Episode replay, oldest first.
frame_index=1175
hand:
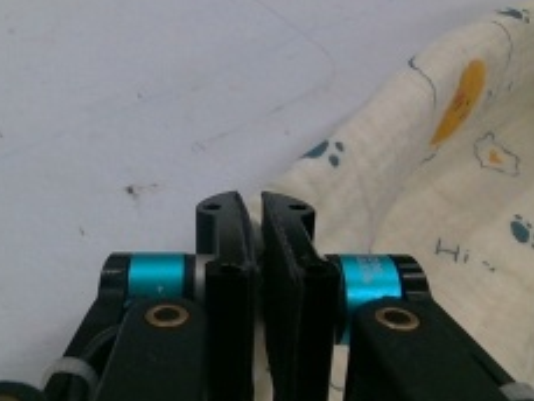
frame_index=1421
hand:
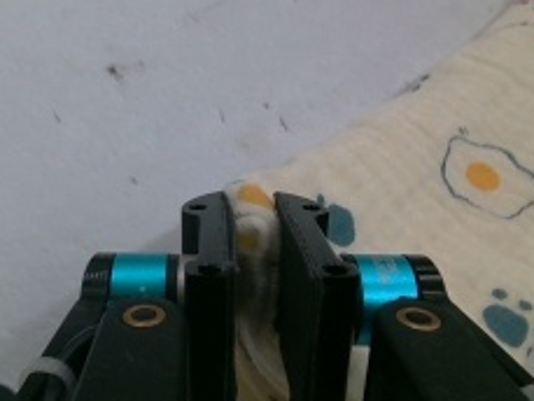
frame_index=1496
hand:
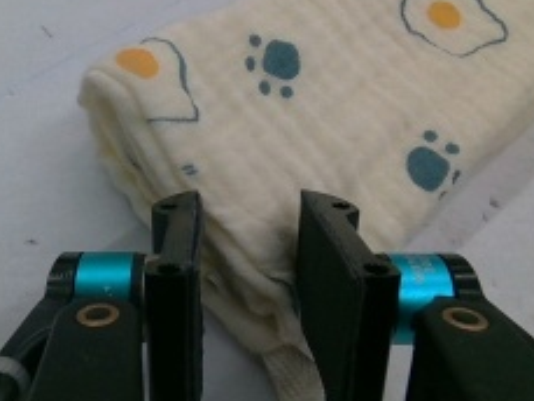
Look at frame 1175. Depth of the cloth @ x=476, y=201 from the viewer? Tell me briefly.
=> Depth: 10.2 in.
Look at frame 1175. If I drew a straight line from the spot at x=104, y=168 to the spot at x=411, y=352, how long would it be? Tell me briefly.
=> It comes to 6.1 in.
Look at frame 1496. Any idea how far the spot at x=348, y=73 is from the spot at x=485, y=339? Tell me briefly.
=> About 2.9 in, straight-line.
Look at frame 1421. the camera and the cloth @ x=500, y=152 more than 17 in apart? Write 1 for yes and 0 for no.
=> 0
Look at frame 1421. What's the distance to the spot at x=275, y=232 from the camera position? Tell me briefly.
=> Roughly 4.0 in.
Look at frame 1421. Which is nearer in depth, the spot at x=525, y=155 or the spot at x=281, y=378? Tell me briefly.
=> I'd say the spot at x=281, y=378.
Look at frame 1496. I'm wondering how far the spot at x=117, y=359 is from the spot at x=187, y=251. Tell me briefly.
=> About 0.7 in.
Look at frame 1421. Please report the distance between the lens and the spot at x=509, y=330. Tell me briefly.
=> It's about 5.1 in away.
